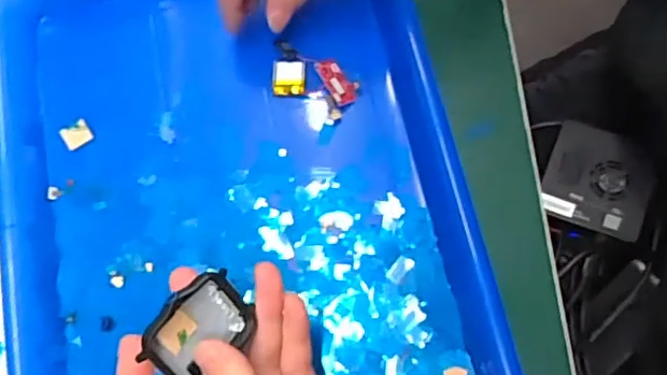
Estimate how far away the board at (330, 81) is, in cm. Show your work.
Edges: (274, 46), (359, 91)
Real size ≈ 5.7 cm
Size in the image = sqrt((359 - 274)^2 + (91 - 46)^2) = 96 px
Focal length ≈ 610 px
Depth = focal length * real size / size in the image = 610 * 5.7 / 96 = 36.2 cm
